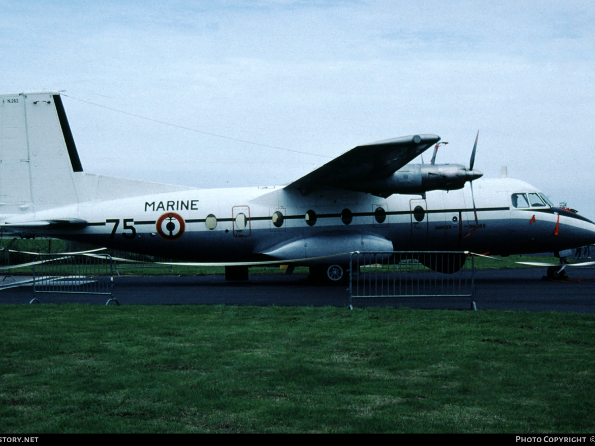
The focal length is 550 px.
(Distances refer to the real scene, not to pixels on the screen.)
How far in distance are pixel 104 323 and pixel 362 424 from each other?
23.6 ft

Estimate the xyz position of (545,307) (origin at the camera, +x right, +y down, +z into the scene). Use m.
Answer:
(5.70, 1.94, 12.59)

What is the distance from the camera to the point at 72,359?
7.66 m

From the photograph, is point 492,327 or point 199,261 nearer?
point 492,327

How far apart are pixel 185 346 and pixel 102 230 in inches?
467

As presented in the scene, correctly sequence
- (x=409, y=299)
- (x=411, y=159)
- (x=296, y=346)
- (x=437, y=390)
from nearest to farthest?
(x=437, y=390), (x=296, y=346), (x=409, y=299), (x=411, y=159)

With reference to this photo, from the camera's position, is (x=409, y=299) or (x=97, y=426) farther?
(x=409, y=299)

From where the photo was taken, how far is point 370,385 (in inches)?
248

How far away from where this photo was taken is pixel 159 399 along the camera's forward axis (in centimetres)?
579

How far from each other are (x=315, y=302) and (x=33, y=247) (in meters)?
47.4

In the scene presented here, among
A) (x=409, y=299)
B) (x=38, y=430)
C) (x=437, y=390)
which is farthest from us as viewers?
(x=409, y=299)

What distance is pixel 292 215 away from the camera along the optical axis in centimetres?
1939

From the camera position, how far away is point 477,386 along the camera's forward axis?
6128 mm

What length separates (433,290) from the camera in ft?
53.8

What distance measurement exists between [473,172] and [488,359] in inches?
469

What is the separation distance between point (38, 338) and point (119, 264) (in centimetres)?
2242

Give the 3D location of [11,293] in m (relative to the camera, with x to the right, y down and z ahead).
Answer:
(-8.70, 2.16, 16.64)

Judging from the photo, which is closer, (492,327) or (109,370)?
(109,370)

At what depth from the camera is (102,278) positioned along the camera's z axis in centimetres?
2388

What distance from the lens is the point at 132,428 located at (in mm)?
4924

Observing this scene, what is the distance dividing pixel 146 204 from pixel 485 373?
15.1 metres

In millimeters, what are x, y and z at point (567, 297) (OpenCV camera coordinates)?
(7185, 1995, 14597)

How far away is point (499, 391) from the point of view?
5949 millimetres
